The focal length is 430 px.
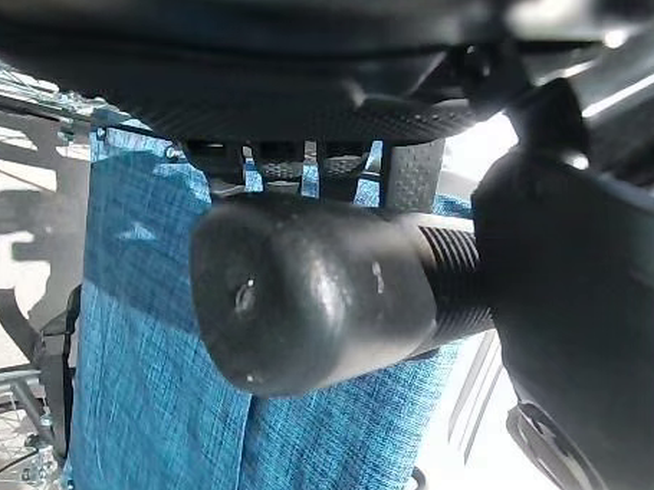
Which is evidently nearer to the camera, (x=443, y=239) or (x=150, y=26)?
(x=150, y=26)

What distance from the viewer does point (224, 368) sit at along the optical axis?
0.293ft

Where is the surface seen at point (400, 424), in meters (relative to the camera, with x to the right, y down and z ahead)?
(0.033, 0.080, 0.187)

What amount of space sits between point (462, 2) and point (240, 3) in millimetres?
25

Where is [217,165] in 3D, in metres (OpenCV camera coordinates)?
(-0.034, -0.024, 0.137)

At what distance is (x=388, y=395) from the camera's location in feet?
0.629

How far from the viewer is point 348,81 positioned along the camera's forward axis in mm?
66

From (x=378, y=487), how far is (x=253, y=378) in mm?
142

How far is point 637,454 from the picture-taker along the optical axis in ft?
0.202

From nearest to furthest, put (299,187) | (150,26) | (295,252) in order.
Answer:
(150,26) < (295,252) < (299,187)

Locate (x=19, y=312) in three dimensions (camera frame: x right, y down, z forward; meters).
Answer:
(-0.525, 0.116, 0.733)

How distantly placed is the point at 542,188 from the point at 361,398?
0.527 feet

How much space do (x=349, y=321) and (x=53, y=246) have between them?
821mm

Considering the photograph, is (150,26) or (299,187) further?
(299,187)

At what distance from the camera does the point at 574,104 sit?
5.8 centimetres

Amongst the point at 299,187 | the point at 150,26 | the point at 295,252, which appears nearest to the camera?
the point at 150,26

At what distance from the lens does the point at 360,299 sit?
7.6 cm

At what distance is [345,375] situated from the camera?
0.081 meters

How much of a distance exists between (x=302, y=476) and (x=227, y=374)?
164 millimetres

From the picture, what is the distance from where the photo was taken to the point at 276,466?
0.233 m

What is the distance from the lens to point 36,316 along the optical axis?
749 millimetres

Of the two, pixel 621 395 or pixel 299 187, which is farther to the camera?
pixel 299 187

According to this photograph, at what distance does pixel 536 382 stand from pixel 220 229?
0.215ft
